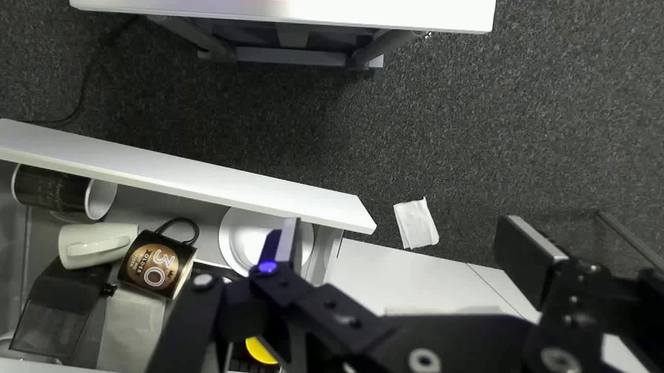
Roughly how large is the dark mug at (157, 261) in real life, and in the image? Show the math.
Physical span ≈ 12.3 cm
Edge pixels: (147, 290), (173, 219)
Span in the image = √((173 − 147)² + (290 − 219)²) = 76 px
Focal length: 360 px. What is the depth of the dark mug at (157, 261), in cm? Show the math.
Depth = focal length × physical span / span in the image = 360 × 12.3 / 76 = 58.3 cm
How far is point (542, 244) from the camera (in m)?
0.13
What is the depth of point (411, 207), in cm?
140.4
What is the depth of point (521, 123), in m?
1.34
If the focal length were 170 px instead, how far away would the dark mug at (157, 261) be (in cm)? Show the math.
Depth = focal length × physical span / span in the image = 170 × 12.3 / 76 = 27.5 cm
